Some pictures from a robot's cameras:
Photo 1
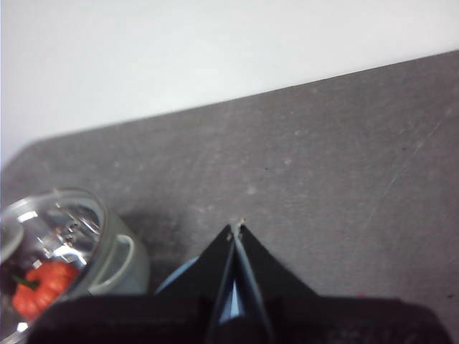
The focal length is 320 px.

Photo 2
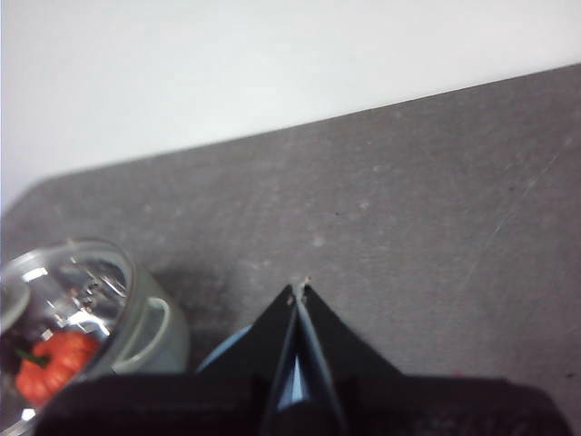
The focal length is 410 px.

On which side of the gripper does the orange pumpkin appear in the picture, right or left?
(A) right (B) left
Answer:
(B)
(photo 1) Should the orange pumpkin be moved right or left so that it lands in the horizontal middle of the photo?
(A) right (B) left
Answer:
(A)
